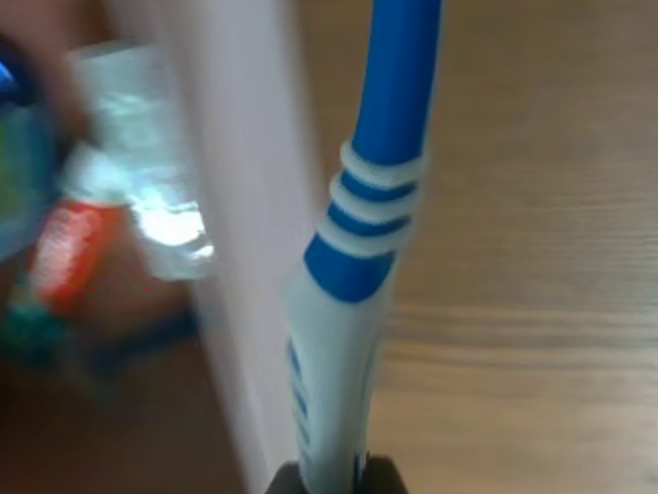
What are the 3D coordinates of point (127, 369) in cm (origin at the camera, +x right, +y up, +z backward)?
(-9.7, -5.9, -30.8)

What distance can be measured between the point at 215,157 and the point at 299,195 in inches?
2.52

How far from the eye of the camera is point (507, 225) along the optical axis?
23.1 cm

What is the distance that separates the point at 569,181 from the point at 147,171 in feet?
0.475

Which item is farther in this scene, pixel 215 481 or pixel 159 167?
pixel 215 481

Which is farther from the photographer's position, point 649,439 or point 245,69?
point 649,439

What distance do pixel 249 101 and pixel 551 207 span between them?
0.110 metres

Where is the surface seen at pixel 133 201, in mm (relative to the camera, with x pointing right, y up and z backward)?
(-72, 17, -238)

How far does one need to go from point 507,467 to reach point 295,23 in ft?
0.659

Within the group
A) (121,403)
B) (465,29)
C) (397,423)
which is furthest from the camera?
(121,403)

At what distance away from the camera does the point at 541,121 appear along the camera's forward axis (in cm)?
21.2

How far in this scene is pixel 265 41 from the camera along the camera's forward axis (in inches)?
7.89

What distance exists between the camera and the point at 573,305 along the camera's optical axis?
0.238 meters

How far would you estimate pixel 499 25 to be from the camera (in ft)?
0.666

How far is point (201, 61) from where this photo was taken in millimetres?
158

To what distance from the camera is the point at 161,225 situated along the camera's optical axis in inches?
9.41

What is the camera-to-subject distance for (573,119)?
0.210 metres

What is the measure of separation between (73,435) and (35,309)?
6.1 cm

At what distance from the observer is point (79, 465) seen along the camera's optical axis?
0.275 meters

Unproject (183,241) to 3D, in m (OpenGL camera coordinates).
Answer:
(-0.054, 0.002, -0.239)

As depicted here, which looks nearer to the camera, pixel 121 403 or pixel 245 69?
pixel 245 69

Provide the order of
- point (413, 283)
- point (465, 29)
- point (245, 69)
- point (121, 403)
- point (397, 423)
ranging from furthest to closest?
point (121, 403)
point (397, 423)
point (413, 283)
point (465, 29)
point (245, 69)

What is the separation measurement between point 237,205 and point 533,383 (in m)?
0.148
